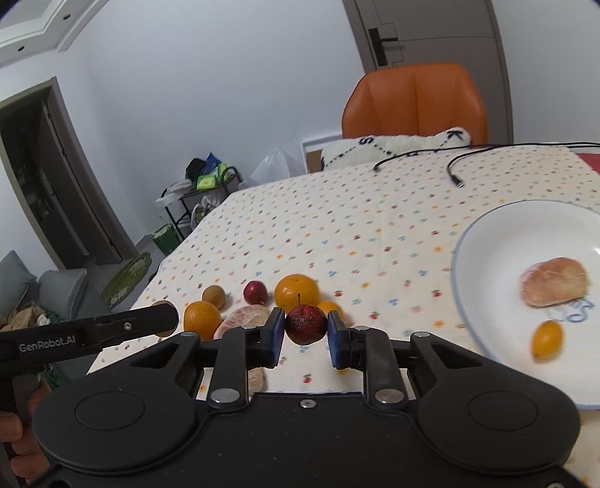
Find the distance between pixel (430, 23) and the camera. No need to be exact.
1.1 m
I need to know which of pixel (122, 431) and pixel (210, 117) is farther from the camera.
pixel (210, 117)
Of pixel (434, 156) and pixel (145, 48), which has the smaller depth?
pixel (434, 156)
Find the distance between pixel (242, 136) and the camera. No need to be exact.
1.8 m
